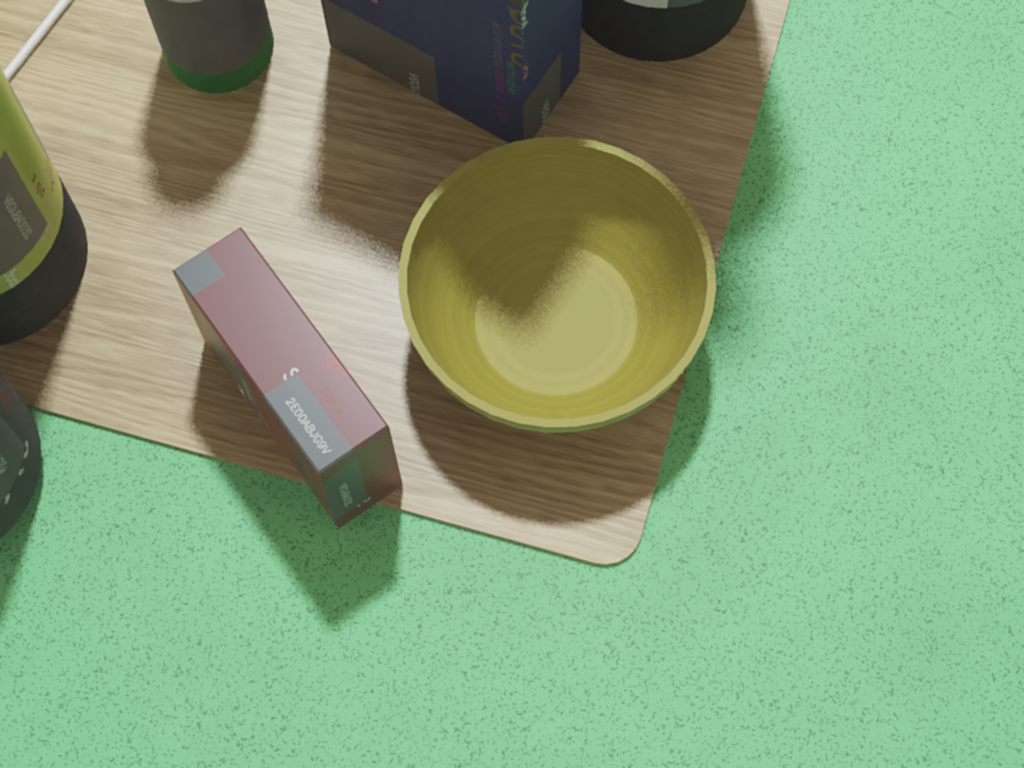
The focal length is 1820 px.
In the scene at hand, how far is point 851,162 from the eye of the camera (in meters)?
0.720

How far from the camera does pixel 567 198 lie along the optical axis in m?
0.694

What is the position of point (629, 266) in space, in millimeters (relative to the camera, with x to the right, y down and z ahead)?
(45, -45, 695)

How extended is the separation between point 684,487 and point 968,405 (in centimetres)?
11.2

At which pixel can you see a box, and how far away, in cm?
(290, 377), 61.8 cm

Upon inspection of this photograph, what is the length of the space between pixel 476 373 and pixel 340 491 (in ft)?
0.248

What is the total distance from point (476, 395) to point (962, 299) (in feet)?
0.632

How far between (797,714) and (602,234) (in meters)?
0.194

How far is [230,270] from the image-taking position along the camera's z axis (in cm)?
63.2

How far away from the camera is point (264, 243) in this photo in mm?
709

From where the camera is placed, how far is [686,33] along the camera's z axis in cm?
71.7

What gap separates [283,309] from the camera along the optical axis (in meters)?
0.626

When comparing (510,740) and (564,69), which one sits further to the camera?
(564,69)

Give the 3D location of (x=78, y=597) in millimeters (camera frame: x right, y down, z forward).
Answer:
(-158, 78, 662)

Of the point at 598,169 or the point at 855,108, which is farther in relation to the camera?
the point at 855,108

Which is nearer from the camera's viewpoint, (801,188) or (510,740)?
(510,740)

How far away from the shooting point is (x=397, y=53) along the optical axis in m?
0.709

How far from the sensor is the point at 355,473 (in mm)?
628
